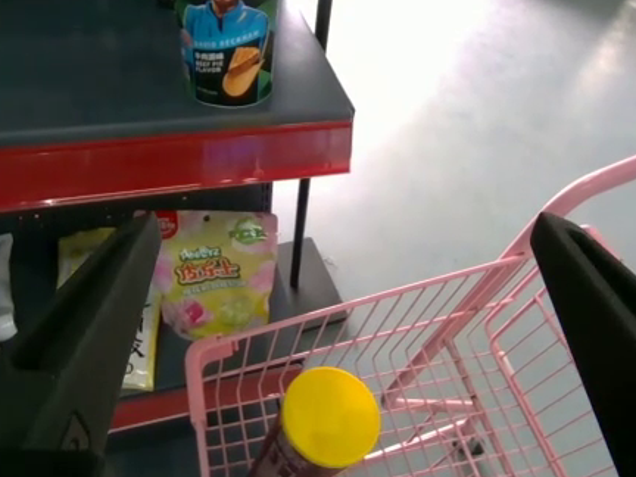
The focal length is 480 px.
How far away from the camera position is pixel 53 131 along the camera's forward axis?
0.299 m

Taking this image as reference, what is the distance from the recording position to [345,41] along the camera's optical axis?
2293 mm

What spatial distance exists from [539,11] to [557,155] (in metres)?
1.253

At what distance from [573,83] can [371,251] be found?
57.41 inches

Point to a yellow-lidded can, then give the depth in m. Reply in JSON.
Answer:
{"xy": [330, 415], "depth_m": 0.325}

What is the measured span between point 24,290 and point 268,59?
55.6 centimetres

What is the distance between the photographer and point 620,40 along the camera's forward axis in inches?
102.40

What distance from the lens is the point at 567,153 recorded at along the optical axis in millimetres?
1951

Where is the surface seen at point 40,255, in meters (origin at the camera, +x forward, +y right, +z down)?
(0.715, -0.420, 0.026)

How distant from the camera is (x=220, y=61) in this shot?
0.303 m

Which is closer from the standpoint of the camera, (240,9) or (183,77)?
(240,9)

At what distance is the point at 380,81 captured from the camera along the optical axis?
2.129m

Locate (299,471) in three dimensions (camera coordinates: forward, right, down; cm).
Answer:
(32.4, -1.4, 15.8)

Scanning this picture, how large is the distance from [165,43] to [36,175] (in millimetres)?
155

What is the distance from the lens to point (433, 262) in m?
1.535

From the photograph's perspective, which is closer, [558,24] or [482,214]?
[482,214]

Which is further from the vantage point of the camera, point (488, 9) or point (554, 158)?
point (488, 9)

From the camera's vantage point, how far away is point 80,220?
73.7cm
